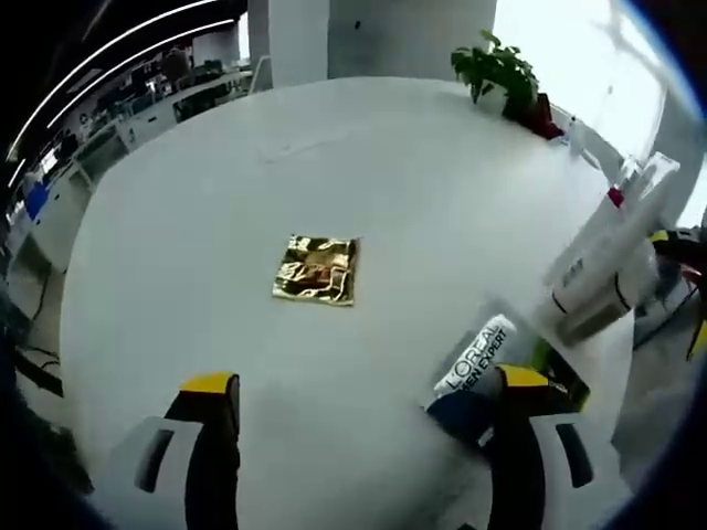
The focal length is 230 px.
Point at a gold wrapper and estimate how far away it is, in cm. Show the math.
Location: (317, 267)
Edge pixels: (279, 266), (354, 273)
Span in pixels = √((354 - 279)² + (273 - 266)²) = 75 px
Physical span ≈ 6.4 cm
Depth = focal length · physical span / span in pixels = 230 · 6.4 / 75 = 19.6 cm
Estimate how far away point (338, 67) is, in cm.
243.5
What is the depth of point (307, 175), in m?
0.274
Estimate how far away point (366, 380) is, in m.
0.142
